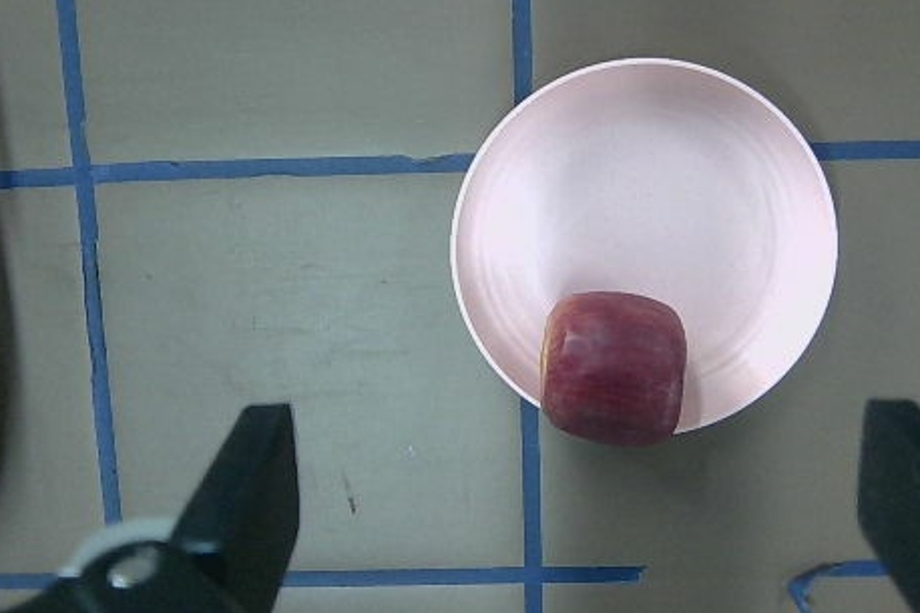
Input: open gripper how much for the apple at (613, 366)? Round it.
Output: 7 cm
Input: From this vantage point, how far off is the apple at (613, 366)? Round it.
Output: 44 cm
